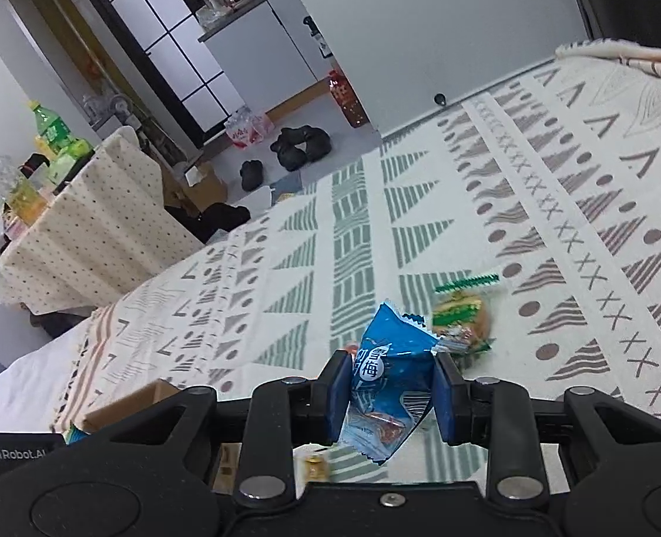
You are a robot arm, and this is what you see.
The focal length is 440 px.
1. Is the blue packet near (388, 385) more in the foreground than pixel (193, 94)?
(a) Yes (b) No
a
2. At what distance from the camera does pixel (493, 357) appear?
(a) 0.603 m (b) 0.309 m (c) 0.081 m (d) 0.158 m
b
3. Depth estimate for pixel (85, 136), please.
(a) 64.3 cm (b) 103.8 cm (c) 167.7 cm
c
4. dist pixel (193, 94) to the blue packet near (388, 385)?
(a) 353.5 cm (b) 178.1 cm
a
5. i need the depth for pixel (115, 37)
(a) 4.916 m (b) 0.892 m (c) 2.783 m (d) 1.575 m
c
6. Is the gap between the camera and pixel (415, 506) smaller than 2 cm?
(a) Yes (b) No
b
